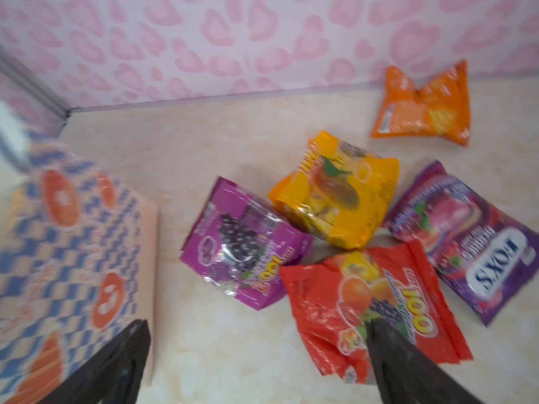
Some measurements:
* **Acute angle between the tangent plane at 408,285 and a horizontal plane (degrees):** 20
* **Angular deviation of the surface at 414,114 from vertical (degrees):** 66
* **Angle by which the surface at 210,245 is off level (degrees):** 22
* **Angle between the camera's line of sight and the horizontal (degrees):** 64
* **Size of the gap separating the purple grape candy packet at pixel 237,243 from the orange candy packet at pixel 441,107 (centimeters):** 21
